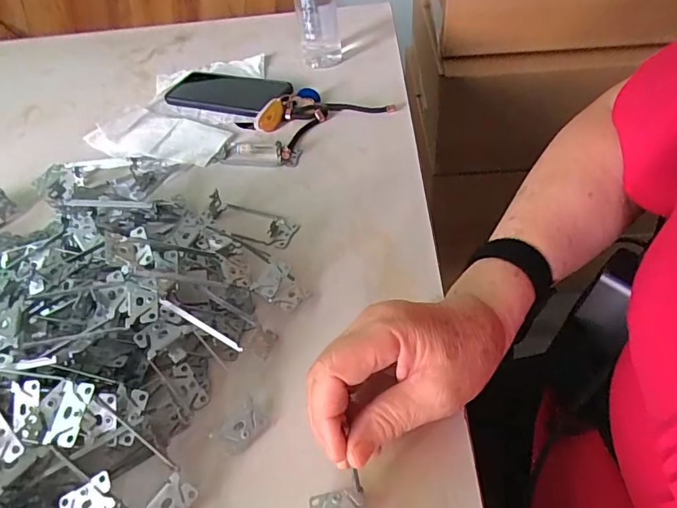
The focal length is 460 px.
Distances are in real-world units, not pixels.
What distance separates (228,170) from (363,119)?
0.17 meters

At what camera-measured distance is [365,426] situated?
0.841ft

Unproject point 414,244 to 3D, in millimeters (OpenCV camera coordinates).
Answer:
(69, -8, 417)

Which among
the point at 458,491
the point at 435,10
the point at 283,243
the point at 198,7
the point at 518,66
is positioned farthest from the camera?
the point at 198,7

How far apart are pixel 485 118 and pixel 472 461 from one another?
66.5 centimetres

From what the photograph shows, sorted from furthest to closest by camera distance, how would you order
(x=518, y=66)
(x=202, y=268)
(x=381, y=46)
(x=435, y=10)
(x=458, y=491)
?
(x=435, y=10) > (x=518, y=66) > (x=381, y=46) > (x=202, y=268) > (x=458, y=491)

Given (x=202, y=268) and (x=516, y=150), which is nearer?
(x=202, y=268)

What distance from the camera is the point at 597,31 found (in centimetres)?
76.1

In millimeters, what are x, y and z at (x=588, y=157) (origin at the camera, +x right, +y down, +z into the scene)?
(184, -71, 339)

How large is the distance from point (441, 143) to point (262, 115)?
1.338 feet

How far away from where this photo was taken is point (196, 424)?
1.046ft

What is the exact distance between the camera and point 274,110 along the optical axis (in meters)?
0.56

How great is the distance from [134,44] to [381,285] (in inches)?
24.56

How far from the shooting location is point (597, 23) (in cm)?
74.9

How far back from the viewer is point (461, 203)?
0.95 metres

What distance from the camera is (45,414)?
271 mm

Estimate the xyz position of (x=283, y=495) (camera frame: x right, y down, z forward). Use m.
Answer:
(-0.034, 0.149, 0.286)

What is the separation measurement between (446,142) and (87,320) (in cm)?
68.4

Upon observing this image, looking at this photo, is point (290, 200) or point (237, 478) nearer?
point (237, 478)

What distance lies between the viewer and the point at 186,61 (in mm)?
693

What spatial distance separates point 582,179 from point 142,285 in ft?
1.05

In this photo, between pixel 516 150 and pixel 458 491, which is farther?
pixel 516 150

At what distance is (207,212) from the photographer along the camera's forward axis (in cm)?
46.1
